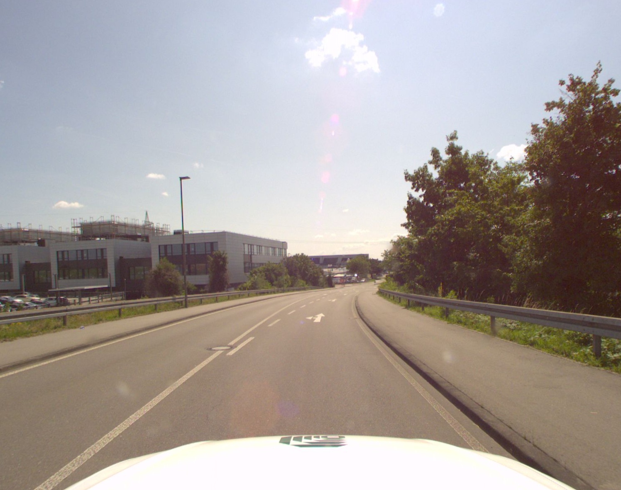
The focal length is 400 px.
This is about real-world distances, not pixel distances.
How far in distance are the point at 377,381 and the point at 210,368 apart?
303 centimetres

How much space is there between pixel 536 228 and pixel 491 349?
5.35 m

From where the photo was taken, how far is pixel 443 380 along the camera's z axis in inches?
217

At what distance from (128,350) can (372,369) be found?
573 cm

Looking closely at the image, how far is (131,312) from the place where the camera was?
62.6 feet

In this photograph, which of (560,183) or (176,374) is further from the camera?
(560,183)

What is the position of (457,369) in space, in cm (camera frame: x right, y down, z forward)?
(231, 195, 621)

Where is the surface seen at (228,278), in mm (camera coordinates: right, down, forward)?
(-9197, 3859, 44635)

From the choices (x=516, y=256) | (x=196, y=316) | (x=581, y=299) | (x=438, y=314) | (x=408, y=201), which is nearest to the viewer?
(x=581, y=299)

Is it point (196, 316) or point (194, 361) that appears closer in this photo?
point (194, 361)

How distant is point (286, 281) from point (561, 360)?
211 feet

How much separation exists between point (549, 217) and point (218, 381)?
1044 cm

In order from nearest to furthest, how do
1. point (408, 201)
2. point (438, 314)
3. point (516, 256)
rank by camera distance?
1. point (516, 256)
2. point (438, 314)
3. point (408, 201)

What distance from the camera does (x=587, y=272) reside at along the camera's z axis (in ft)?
35.1

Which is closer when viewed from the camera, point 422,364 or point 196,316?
point 422,364

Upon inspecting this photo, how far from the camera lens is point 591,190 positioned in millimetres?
10434

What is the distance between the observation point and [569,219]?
37.0ft

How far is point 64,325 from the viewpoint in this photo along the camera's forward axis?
13341 mm

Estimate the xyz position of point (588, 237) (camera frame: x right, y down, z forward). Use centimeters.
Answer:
(765, -16, 1126)

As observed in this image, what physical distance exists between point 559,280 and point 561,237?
123 centimetres

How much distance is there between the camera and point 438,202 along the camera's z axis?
1023 inches

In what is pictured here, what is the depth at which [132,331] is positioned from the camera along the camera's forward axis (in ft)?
40.0

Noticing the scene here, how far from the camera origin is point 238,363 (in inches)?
293
